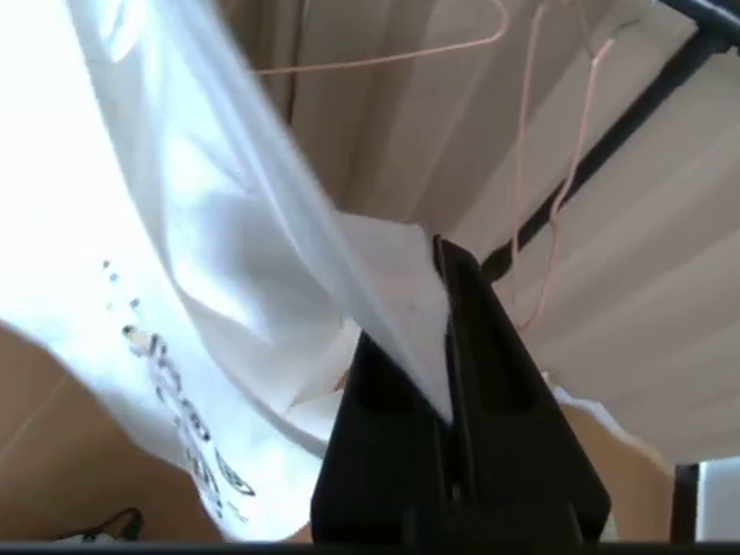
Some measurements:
the spot at x=728, y=396 range from camera: 122.0 cm.
camera depth of the spot at x=309, y=77: 88.6 cm.
nearer item, the spot at x=623, y=467 vs the spot at x=602, y=267: The spot at x=602, y=267.
more distant: the spot at x=3, y=381 or the spot at x=278, y=84: The spot at x=3, y=381.
real distance the spot at x=728, y=396 to the spot at x=623, y=467: 41.7 cm.
3D dist the spot at x=309, y=77 to the spot at x=648, y=278: 77.5 cm.
the spot at x=278, y=84 → the spot at x=602, y=267 length: 74.8 cm.
viewer distance to the spot at x=648, y=278: 99.7 cm.
